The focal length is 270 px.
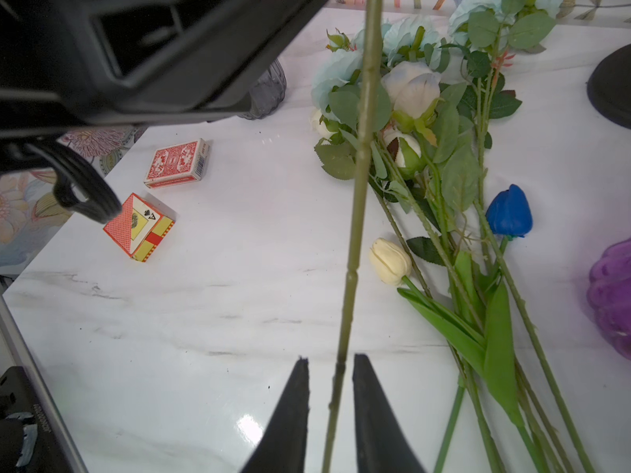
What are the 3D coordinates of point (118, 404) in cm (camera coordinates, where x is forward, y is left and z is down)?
(31.4, 21.9, 17.5)

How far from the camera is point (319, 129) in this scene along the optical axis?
34.4 cm

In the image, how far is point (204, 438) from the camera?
0.885 ft

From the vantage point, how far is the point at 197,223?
0.383m

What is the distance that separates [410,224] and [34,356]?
1.691 ft

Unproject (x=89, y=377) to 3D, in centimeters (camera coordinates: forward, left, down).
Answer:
(34.0, 27.2, 15.9)

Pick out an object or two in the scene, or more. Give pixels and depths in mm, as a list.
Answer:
- cream tulip (388,262): 241 mm
- blue tulip (508,210): 222 mm

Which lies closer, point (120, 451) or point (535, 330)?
point (535, 330)

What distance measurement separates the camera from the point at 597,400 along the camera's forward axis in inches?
7.35

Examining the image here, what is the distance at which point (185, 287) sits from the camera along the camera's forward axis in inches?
13.64

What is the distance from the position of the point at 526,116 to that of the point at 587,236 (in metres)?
0.140

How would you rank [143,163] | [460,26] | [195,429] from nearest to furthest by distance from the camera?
1. [195,429]
2. [460,26]
3. [143,163]

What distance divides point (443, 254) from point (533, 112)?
208mm

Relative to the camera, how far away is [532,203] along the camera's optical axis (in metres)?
0.249

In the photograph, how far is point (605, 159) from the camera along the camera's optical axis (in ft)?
0.795

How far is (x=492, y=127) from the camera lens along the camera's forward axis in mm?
291

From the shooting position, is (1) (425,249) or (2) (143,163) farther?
(2) (143,163)

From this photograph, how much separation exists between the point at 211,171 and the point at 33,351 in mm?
329
